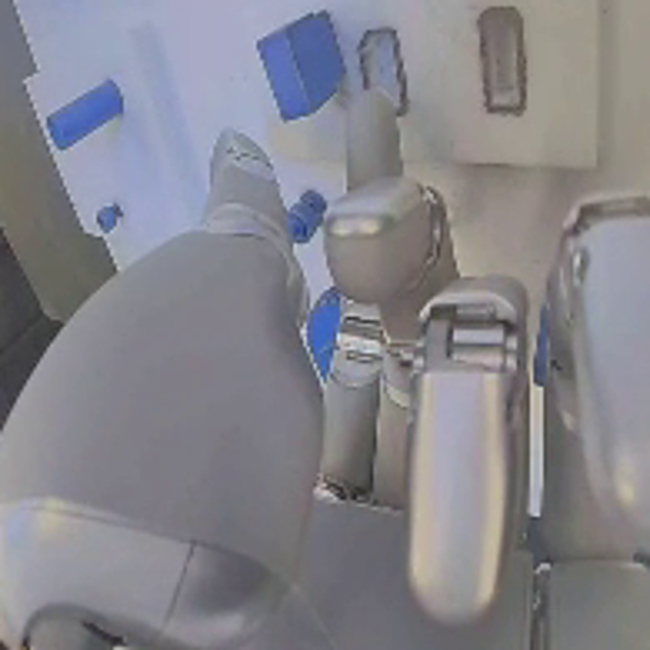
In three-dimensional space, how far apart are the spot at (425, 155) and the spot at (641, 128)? 7 centimetres.
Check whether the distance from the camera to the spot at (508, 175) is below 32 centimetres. Yes.
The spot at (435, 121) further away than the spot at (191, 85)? No.
